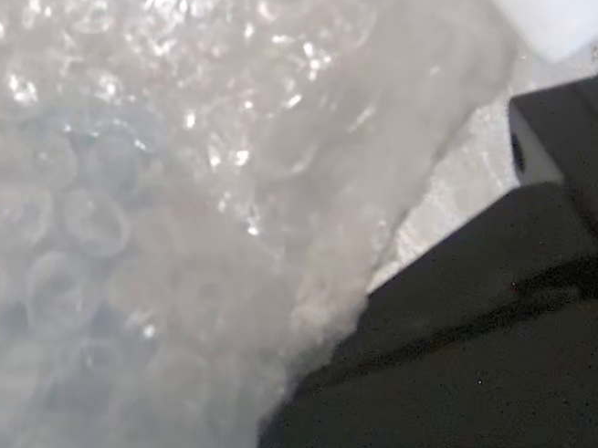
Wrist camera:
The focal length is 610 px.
Question: How far into the scene is the point at column 236, row 54, counting from the camera in millimetres? Leave out the unit.
Answer: 69

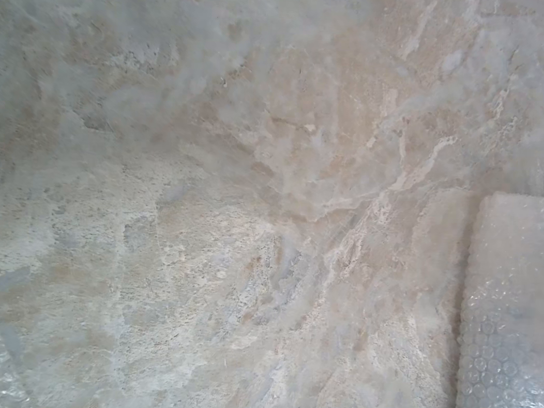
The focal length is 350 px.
Question: How far into the scene is the point at column 47, row 68, counting from the camera in millimetres? Leave out the unit.
Answer: 217

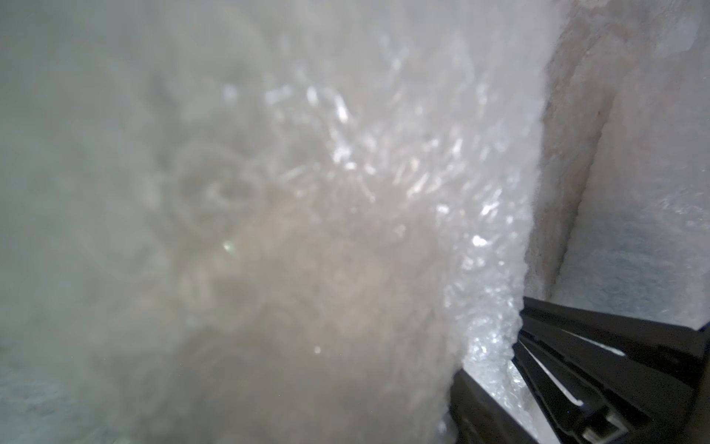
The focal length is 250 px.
Question: How far into the scene is the point at column 254, row 406, counting from the camera in millimetres? Leave out the unit.
Answer: 84

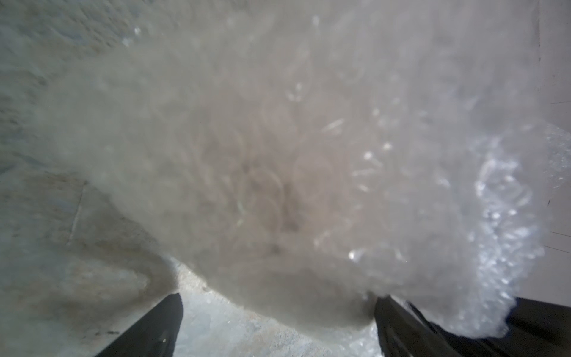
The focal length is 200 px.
Question: How far into the scene is the point at column 166, row 239, counting from the camera in millimetres? Leave out the unit.
Answer: 92

